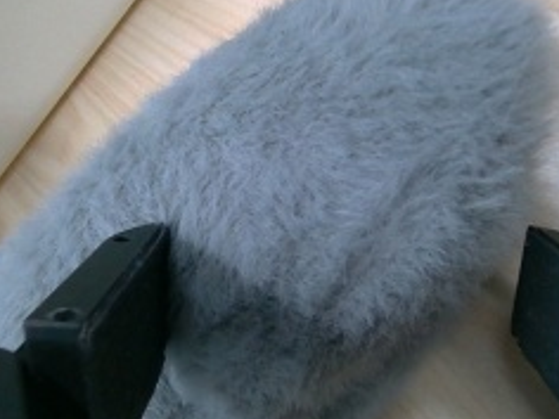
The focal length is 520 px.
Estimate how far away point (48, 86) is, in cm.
23.4
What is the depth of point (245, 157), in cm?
9.2
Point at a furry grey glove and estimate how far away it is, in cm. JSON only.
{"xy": [323, 157], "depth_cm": 8.8}
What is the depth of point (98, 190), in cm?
9.8
